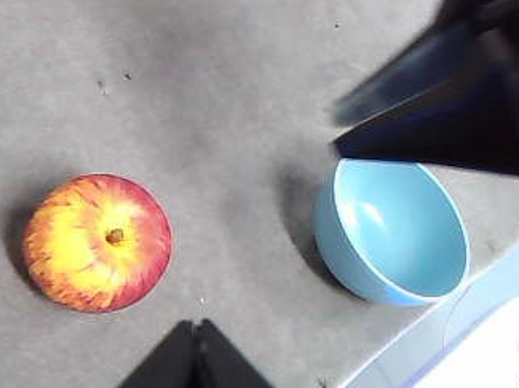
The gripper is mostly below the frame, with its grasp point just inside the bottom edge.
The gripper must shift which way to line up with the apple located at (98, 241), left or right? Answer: left
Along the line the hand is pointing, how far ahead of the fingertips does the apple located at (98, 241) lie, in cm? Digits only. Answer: 24.0
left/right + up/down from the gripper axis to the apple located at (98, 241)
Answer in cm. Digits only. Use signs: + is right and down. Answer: [-5.1, 8.3]
